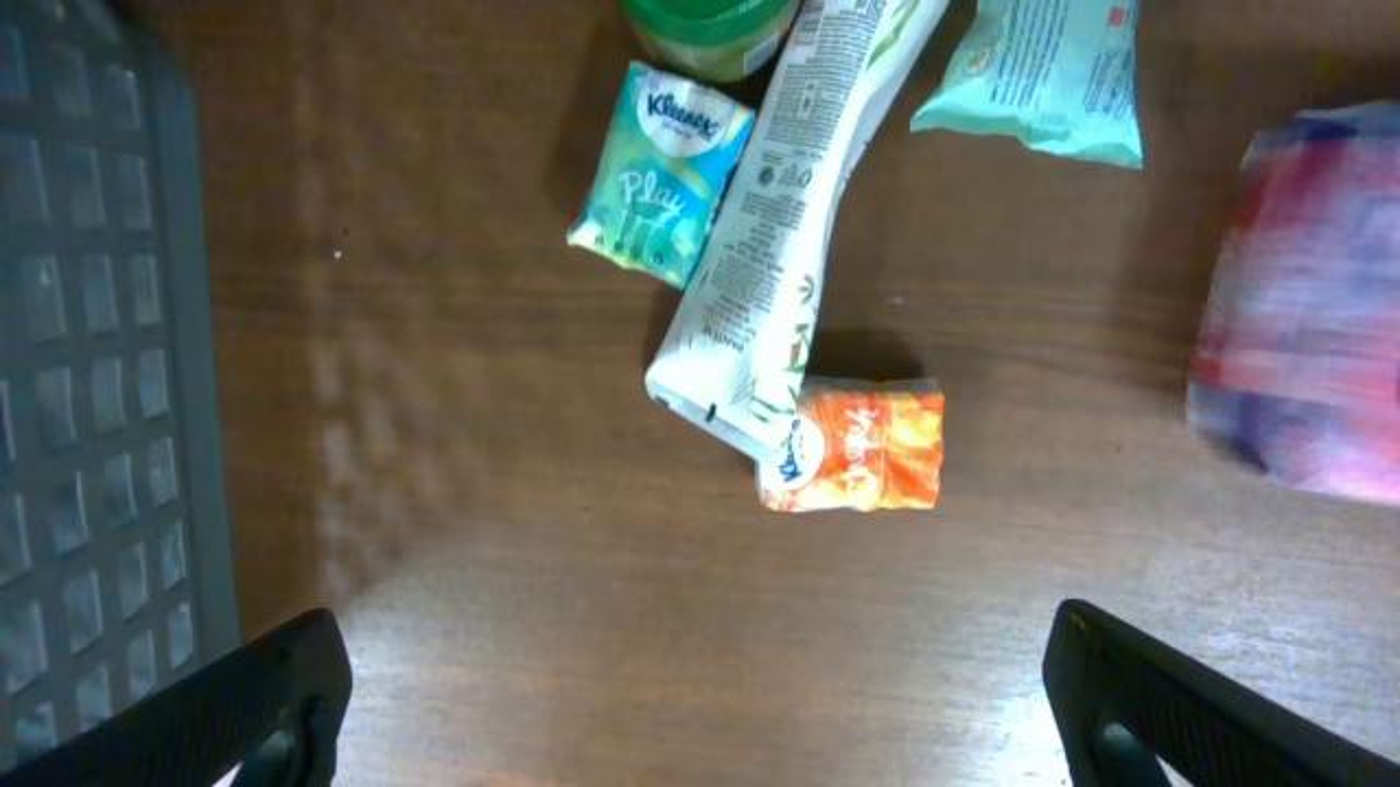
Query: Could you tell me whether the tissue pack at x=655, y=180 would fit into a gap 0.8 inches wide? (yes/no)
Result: No
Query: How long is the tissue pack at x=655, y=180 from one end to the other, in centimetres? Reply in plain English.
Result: Judging from the image, the tissue pack at x=655, y=180 is about 7.4 centimetres long.
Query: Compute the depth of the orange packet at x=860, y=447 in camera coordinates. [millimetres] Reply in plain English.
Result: Seen from the camera, the orange packet at x=860, y=447 lies at a depth of 290 millimetres.
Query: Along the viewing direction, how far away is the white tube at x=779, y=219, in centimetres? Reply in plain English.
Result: The distance from the camera to the white tube at x=779, y=219 is 25.9 centimetres.
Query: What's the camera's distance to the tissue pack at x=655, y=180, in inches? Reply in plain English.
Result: The tissue pack at x=655, y=180 is at a depth of 10.6 inches.
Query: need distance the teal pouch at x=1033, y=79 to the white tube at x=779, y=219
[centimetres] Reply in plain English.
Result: Between the teal pouch at x=1033, y=79 and the white tube at x=779, y=219, the distance is 9.9 centimetres.
